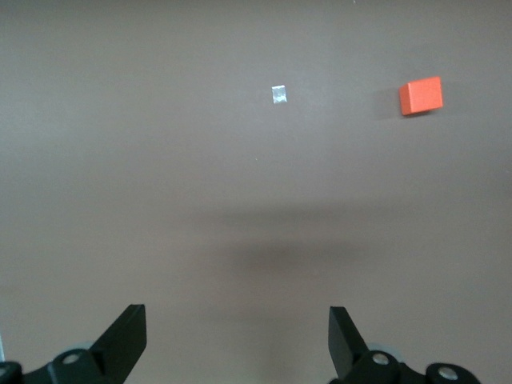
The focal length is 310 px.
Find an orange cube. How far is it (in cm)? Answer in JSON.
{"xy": [422, 95], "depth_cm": 49.7}
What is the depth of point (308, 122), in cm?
57.2
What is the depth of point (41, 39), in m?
0.613
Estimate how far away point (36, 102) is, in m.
0.636
